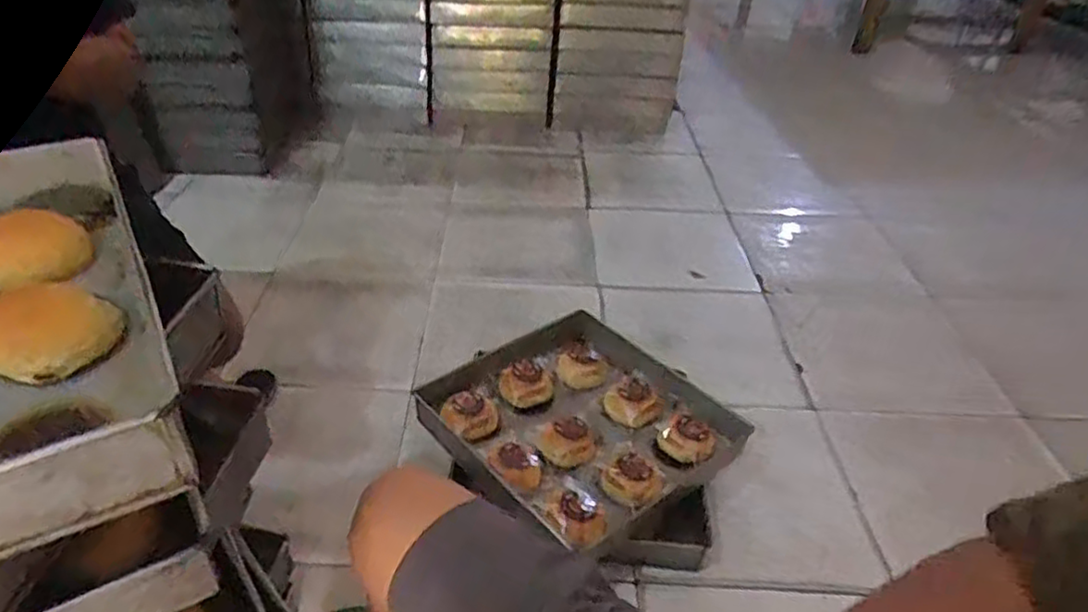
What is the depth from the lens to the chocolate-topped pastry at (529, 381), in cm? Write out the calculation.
Opposite edges: (497, 384), (554, 384)
Actual size parallel to the image plane ≈ 10.2 cm
Apparent size = 554 - 497 = 57 px
Focal length ≈ 690 px
Distance = focal length × actual size / apparent size = 690 × 10.2 / 57 = 123.5 cm
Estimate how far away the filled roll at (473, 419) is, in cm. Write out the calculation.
Opposite edges: (440, 416), (500, 416)
Actual size parallel to the image plane ≈ 10.2 cm
Apparent size = 500 - 440 = 60 px
Distance = focal length × actual size / apparent size = 690 × 10.2 / 60 = 117.3 cm
